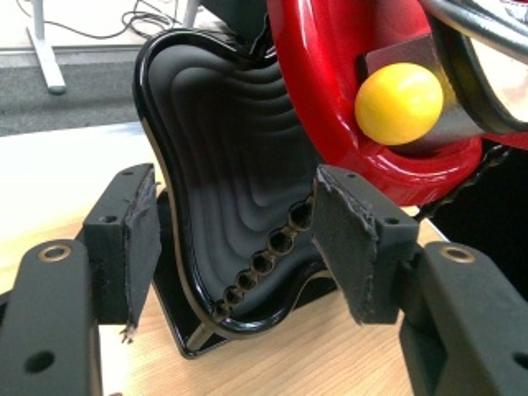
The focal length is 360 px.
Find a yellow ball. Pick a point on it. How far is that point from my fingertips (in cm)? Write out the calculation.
Where the fingertips would meet: at (244, 204), depth ~ 11.2 cm
Yellow ball: at (398, 106), depth ~ 13.4 cm
Ahead = object depth - fingertip depth = 13.4 - 11.2 = 2.2 cm
Right of the fingertips ~ 6.0 cm
Down from the fingertips ~ -3.6 cm
Distance = sqrt(ahead**2 + right**2 + down**2) = sqrt(2.2**2 + 6.0**2 + (-3.6)**2) = 7.3 cm
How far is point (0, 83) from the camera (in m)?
1.410
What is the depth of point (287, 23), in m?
0.160
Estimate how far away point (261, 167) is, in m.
0.385
